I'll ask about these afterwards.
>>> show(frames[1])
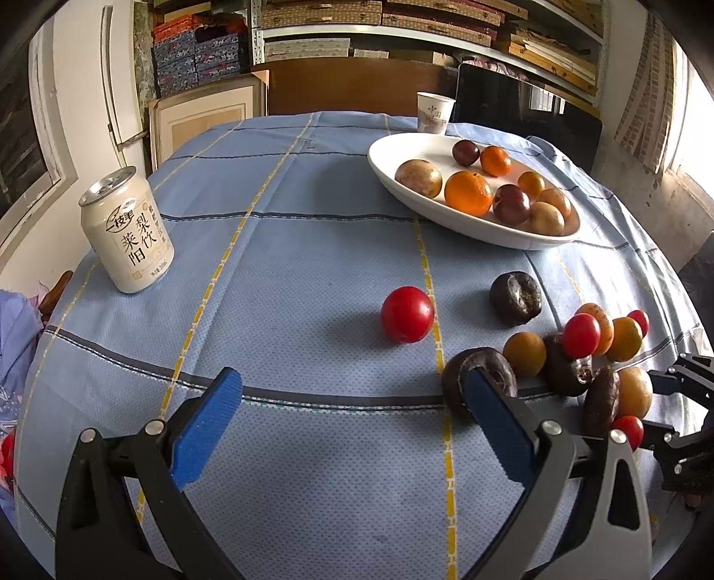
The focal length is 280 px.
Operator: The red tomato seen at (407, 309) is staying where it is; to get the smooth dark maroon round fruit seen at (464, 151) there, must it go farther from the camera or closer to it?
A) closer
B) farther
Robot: A
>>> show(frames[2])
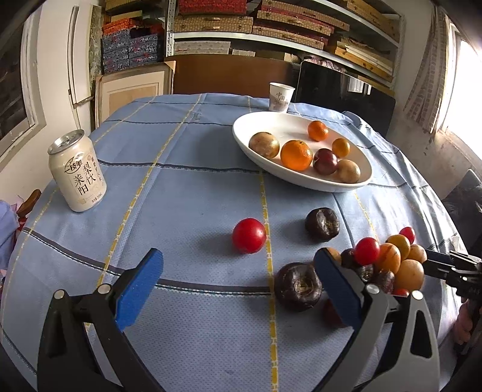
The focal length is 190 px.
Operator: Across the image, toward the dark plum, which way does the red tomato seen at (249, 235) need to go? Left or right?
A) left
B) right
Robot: B
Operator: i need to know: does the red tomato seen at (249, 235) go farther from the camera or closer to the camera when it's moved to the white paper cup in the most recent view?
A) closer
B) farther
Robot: B
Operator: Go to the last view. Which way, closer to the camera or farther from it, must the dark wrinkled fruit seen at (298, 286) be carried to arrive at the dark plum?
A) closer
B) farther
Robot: B
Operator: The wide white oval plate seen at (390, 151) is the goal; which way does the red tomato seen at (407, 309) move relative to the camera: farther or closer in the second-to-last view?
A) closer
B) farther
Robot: B
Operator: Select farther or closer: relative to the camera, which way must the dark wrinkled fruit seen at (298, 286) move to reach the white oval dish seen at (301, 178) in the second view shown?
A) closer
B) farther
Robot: B
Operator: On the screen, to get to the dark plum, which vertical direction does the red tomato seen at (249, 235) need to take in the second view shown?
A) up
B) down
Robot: A
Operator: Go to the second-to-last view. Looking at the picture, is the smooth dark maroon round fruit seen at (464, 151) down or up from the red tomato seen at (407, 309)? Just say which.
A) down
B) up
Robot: B
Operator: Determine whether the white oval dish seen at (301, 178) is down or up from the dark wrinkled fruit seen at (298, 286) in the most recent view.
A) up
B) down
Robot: A
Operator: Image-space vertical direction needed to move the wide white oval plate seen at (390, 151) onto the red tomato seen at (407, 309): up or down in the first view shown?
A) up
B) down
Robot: B
